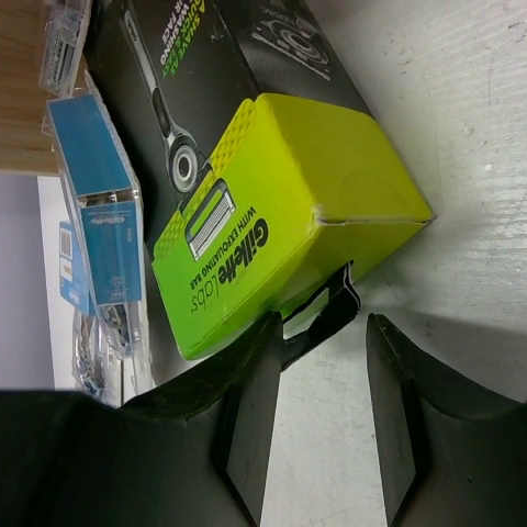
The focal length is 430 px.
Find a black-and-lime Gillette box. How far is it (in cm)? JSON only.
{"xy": [275, 183], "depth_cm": 12.2}
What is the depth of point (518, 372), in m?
0.13
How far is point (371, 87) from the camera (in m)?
0.16
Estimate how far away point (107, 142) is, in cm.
19.0
